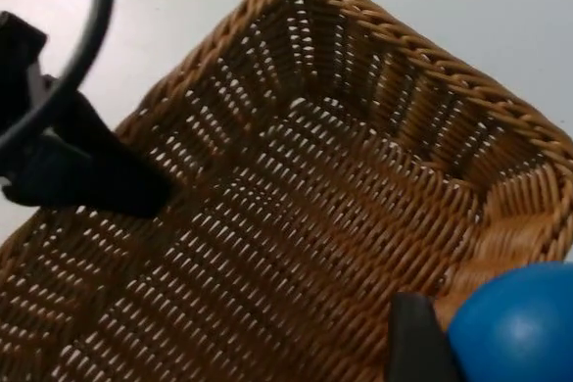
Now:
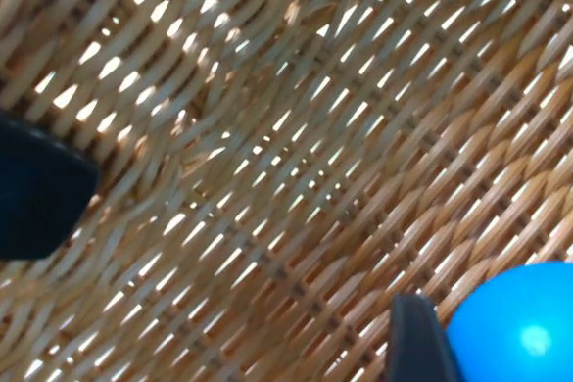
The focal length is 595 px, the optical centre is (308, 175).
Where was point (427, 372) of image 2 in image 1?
on the gripper
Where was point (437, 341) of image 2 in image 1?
on the gripper
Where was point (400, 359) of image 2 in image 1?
on the gripper
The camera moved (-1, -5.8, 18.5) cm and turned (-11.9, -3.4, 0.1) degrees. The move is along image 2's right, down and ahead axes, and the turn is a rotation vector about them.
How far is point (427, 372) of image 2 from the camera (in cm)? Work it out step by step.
Same point in image 1: it moves with the camera, so can't triangulate
Estimated depth ~ 8.7 cm
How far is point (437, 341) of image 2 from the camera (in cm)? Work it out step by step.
Same point in image 1: it moves with the camera, so can't triangulate
Estimated depth ~ 9.7 cm
